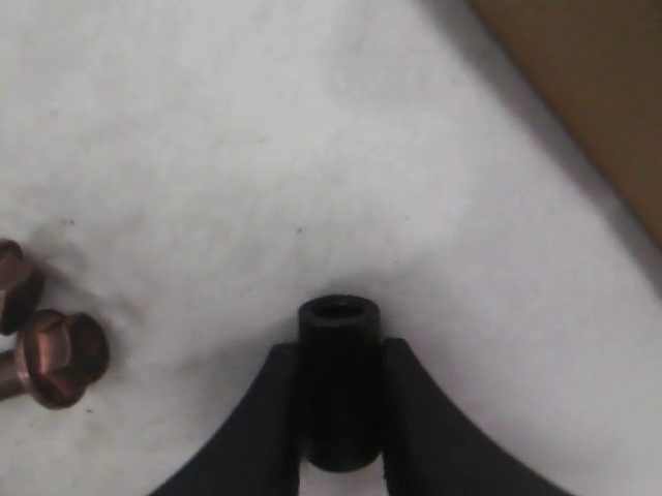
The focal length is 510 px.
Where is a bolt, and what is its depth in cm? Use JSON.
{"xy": [60, 355], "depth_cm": 10.2}
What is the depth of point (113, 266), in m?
0.113
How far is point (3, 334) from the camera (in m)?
0.102
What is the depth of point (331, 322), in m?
0.100
